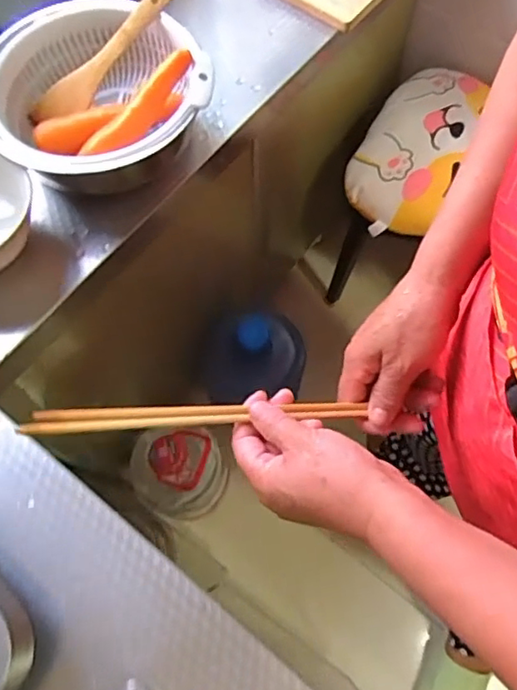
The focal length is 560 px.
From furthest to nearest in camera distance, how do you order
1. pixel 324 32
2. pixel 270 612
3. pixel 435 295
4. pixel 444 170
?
pixel 270 612
pixel 444 170
pixel 324 32
pixel 435 295

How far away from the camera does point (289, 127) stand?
995mm

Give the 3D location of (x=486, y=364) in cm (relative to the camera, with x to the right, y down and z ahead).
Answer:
(14.1, 1.1, 34.8)

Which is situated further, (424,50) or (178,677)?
(424,50)

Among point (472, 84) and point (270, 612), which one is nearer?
point (472, 84)

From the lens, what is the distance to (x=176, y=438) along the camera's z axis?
3.137 feet

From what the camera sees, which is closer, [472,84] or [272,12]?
[272,12]

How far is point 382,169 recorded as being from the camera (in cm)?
91.4

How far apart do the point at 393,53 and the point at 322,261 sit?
0.546m

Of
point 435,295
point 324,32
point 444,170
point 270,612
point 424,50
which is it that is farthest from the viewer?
point 270,612

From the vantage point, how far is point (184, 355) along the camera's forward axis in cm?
110.1

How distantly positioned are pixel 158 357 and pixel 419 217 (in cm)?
54.5

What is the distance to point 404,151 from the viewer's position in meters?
0.909

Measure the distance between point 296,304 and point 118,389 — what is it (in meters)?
0.497

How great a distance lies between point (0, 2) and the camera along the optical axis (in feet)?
2.361

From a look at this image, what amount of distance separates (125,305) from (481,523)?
732 mm

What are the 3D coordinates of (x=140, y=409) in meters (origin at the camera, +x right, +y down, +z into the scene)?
(-0.079, 0.042, 0.392)

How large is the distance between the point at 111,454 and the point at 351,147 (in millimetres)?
805

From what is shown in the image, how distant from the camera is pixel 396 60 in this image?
39.44 inches

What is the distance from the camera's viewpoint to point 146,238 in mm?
597

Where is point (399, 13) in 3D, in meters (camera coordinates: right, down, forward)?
(0.236, -0.556, 0.879)

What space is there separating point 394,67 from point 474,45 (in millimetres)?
150

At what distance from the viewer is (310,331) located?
139.7 cm
